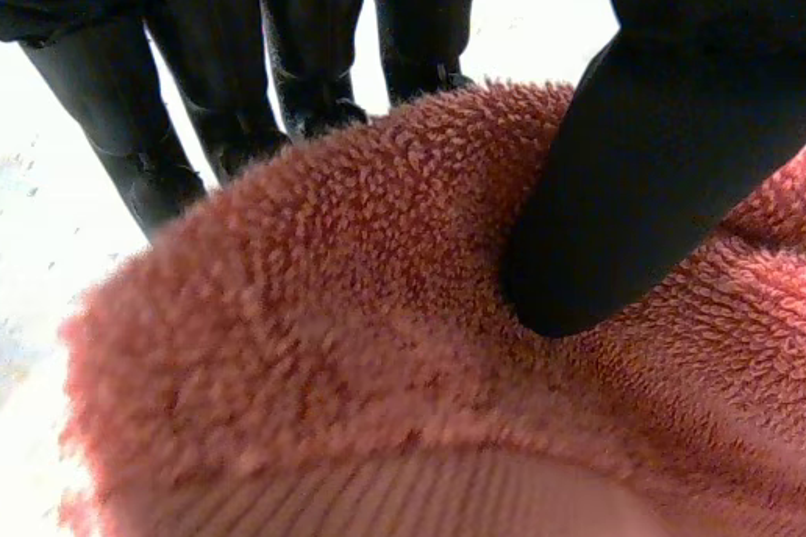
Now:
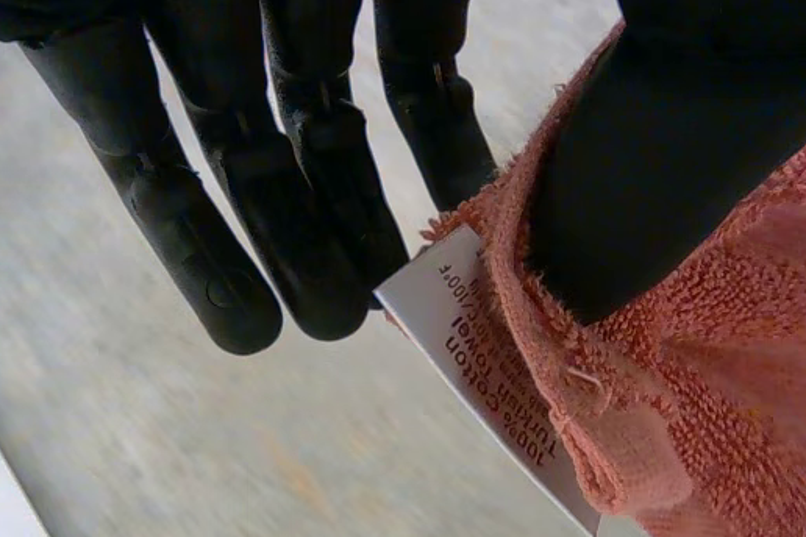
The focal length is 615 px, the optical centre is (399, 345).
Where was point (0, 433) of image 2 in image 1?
out of view
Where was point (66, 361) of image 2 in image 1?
out of view
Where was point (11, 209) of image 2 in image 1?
out of view
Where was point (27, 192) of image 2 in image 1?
out of view
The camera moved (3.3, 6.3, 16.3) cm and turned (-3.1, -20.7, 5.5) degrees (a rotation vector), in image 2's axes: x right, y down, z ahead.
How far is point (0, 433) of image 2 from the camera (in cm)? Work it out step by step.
Same point in image 1: out of view, so can't triangulate
Depth by eye ≈ 58.6 cm
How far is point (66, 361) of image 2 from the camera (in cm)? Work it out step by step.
Same point in image 1: out of view, so can't triangulate
Depth by eye ≈ 59.7 cm
